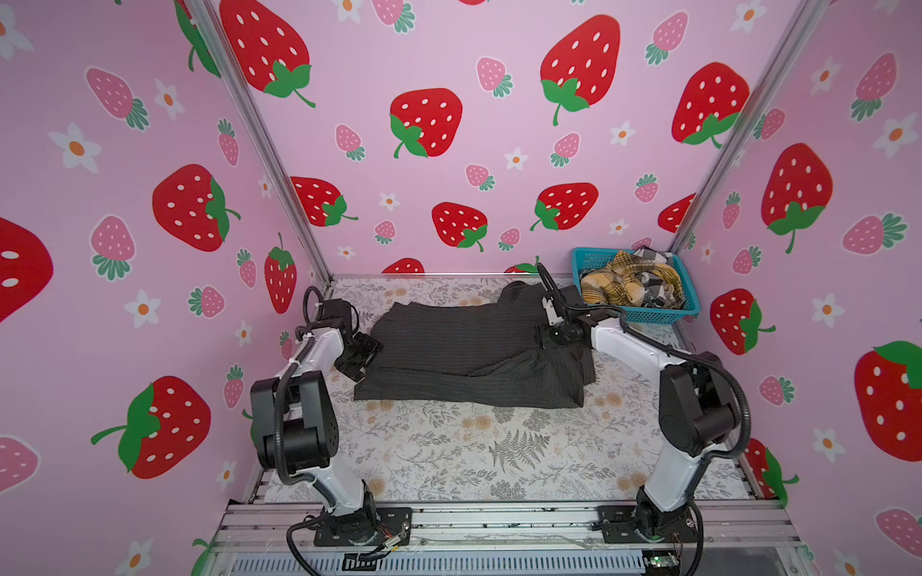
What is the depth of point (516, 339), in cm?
105.3
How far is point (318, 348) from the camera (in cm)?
59.5
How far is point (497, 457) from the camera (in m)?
0.852
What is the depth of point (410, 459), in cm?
84.8
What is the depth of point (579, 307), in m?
0.760
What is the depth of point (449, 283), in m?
1.214
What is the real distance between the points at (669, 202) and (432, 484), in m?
1.029
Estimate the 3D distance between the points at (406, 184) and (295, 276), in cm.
44.3
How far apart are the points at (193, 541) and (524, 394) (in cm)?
75.7
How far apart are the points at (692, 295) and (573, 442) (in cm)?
58.0
